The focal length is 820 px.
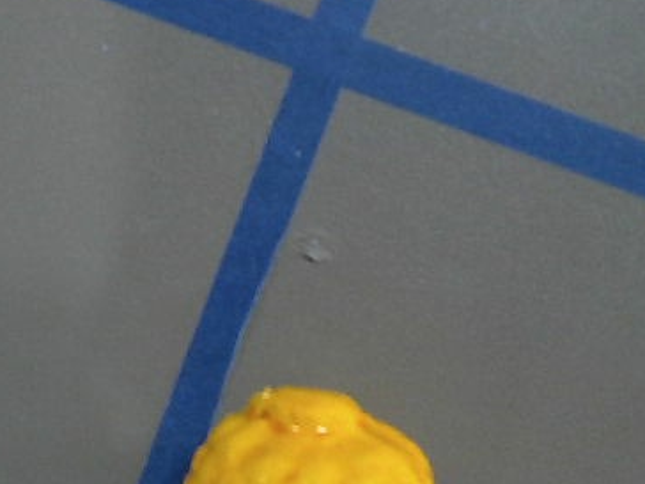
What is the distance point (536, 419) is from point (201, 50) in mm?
99

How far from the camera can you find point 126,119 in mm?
161

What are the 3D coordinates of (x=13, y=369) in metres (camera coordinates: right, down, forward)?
(-0.064, 0.026, 0.163)

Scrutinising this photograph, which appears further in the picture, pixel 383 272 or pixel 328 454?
pixel 383 272

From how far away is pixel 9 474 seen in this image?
16.5cm

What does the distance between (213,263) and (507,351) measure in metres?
0.06

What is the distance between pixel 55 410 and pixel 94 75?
6.9cm

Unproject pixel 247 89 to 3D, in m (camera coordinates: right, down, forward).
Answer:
(-0.015, -0.030, 0.162)

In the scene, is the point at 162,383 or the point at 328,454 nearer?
the point at 328,454

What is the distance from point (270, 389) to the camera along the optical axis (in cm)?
16.6

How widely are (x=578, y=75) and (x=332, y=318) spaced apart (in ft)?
0.22

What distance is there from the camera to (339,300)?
0.17m

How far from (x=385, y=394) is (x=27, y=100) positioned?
9.3 cm

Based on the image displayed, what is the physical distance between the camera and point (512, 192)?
166mm

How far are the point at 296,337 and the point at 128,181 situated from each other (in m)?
0.05

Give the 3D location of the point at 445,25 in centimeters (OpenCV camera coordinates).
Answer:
(2.4, -4.2, 16.3)

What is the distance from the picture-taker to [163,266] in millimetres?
163

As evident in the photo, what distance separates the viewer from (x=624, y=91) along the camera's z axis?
165 mm

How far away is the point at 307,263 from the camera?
0.17 meters

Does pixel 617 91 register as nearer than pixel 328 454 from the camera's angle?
No

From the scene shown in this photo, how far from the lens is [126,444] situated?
0.17m
